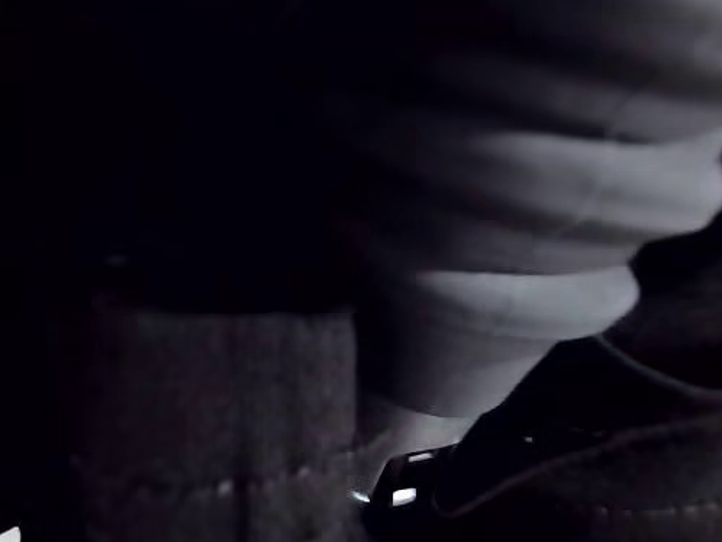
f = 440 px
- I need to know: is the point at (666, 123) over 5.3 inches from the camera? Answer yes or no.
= No.
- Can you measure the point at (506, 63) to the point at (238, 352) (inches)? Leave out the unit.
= 2.4
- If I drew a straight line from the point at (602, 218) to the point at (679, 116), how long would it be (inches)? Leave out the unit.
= 0.8
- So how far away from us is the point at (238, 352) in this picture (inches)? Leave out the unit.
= 2.7
